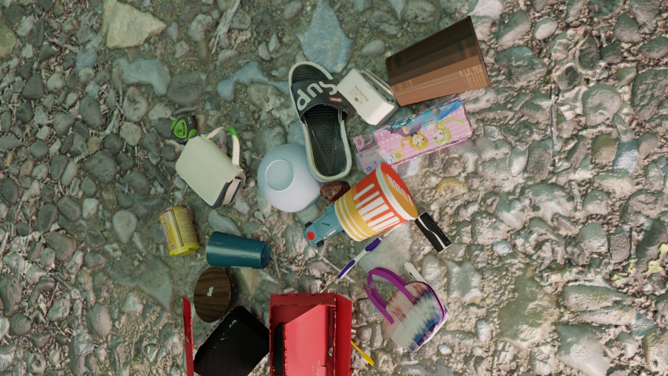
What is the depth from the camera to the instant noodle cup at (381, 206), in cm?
93.1
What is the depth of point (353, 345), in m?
0.966
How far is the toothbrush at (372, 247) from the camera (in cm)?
97.7
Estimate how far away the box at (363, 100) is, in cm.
94.5
